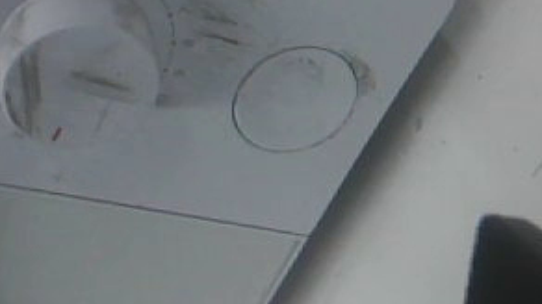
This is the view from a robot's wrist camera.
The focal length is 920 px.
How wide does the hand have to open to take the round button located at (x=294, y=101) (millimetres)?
34mm

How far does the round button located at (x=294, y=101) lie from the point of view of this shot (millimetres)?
251mm

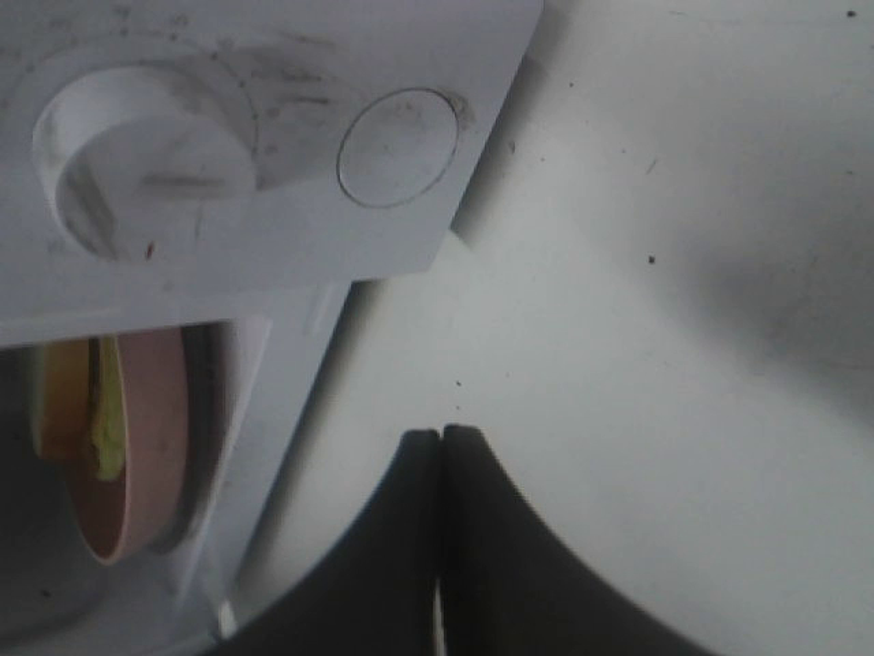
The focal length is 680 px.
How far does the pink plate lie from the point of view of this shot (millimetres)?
278mm

